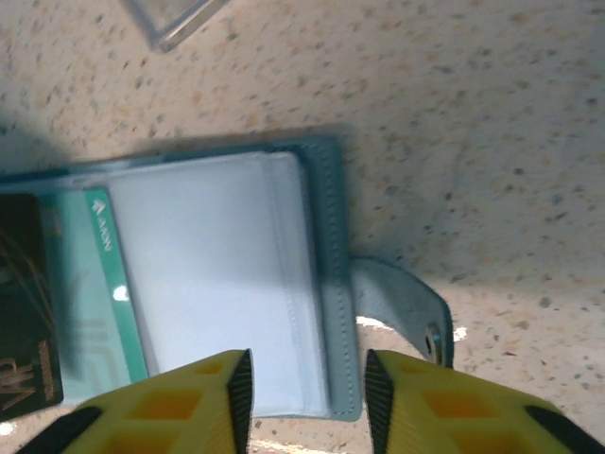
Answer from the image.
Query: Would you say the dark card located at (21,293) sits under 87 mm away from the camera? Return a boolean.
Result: false
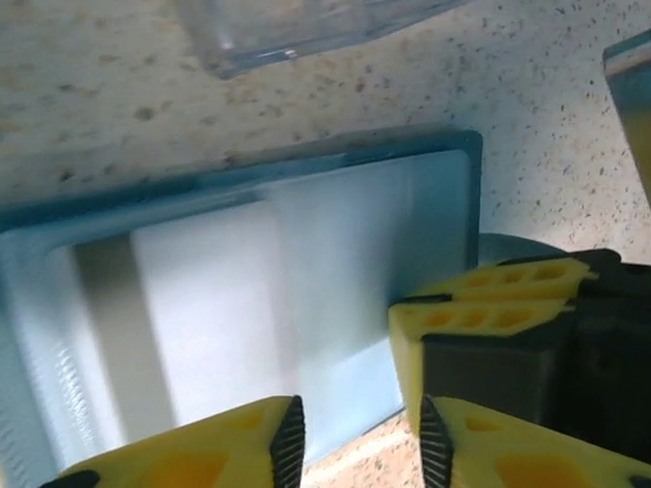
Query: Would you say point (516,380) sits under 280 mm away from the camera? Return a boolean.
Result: true
